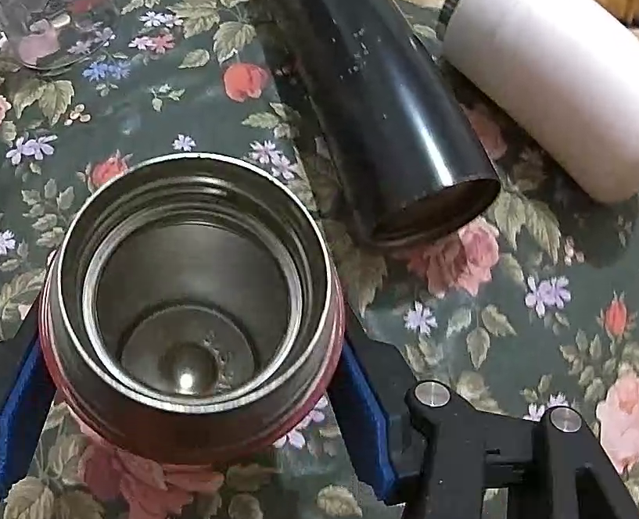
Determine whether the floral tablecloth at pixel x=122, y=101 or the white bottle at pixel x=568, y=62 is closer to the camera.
The white bottle
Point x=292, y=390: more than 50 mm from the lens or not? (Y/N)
Y
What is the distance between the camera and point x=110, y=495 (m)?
Around 0.159 m
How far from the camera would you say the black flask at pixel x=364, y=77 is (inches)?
Around 7.2 in
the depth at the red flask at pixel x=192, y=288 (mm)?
Around 92 mm
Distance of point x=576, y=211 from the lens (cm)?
Around 24.2 cm
